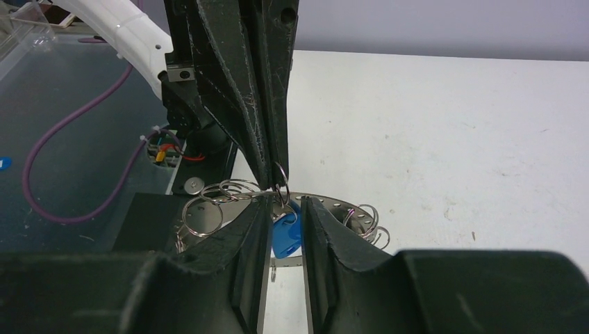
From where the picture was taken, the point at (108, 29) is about 363 millimetres away.
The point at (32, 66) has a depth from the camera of 619 millimetres.
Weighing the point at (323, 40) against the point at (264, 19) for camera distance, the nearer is the point at (264, 19).
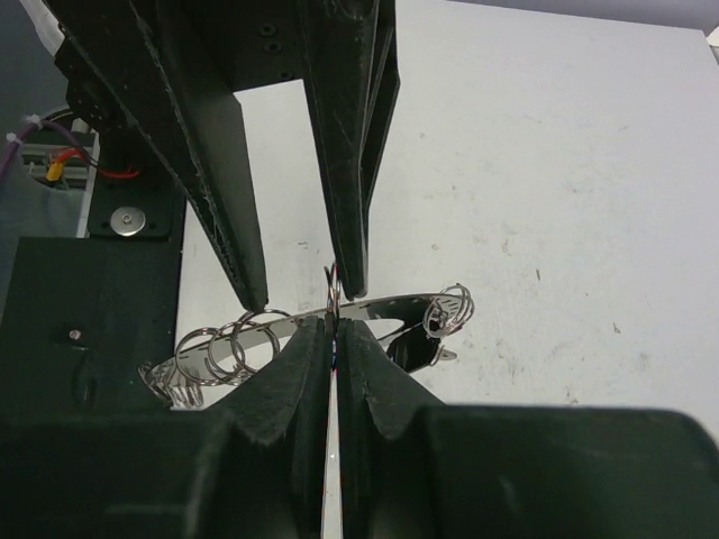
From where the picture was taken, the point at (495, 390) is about 440 millimetres away.
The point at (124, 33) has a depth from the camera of 103 millimetres.
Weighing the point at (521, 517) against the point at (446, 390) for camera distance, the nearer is the point at (521, 517).
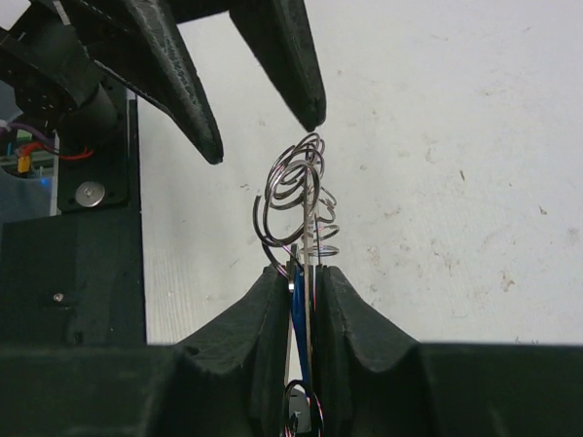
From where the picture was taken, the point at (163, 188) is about 452 millimetres away.
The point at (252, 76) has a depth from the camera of 515 millimetres.
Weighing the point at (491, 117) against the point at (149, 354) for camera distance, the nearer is the point at (149, 354).
